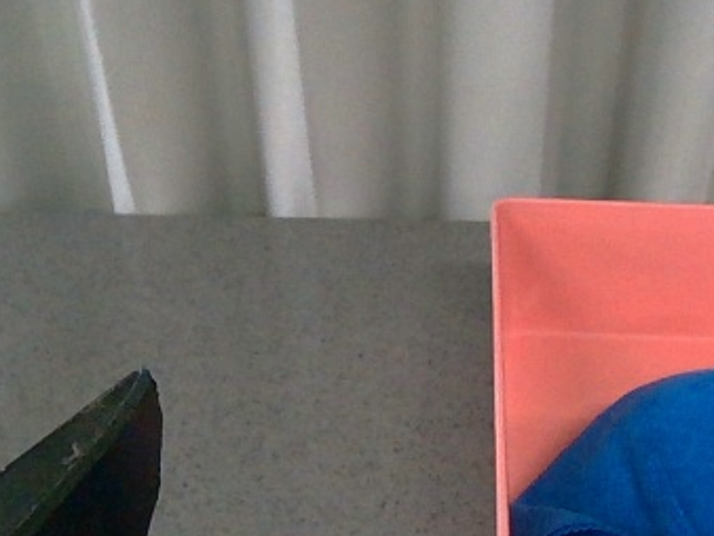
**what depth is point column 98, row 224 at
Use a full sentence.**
From the look of it, point column 98, row 224 is 73.4 centimetres from the camera.

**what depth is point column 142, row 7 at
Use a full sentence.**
From the look of it, point column 142, row 7 is 64.2 centimetres from the camera.

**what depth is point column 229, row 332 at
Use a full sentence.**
From the look of it, point column 229, row 332 is 59.4 centimetres from the camera.

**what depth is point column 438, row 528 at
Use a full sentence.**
From the look of it, point column 438, row 528 is 44.1 centimetres from the camera.

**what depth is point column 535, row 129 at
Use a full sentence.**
From the look of it, point column 535, row 129 is 65.6 centimetres from the camera.

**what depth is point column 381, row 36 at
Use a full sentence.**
From the look of it, point column 381, row 36 is 64.6 centimetres from the camera.

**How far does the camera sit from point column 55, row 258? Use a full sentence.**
Point column 55, row 258 has a depth from the camera of 68.8 centimetres.

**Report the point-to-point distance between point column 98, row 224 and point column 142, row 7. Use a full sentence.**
The Euclidean distance from point column 98, row 224 to point column 142, row 7 measures 19.4 centimetres.

